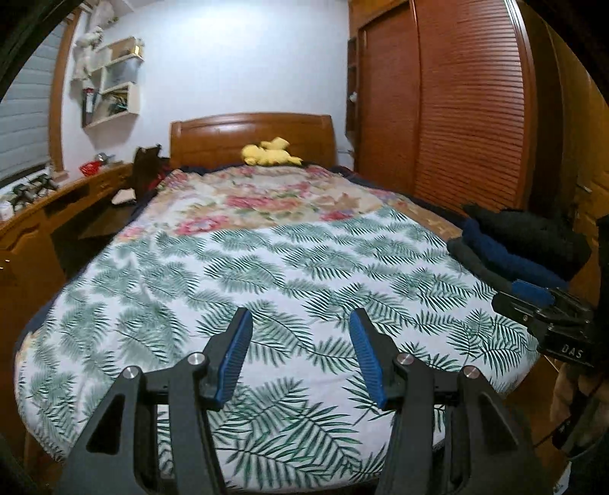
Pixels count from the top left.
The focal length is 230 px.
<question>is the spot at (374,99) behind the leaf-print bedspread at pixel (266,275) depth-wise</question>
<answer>yes</answer>
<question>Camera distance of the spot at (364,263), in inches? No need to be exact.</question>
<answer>approx. 24 in</answer>
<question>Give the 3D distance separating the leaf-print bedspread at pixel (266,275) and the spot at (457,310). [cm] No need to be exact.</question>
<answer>approx. 45 cm</answer>
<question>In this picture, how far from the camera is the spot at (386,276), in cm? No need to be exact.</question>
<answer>approx. 54 cm</answer>
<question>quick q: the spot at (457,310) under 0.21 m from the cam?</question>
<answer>no</answer>
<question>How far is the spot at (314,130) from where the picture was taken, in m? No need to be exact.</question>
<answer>approx. 1.94 m</answer>
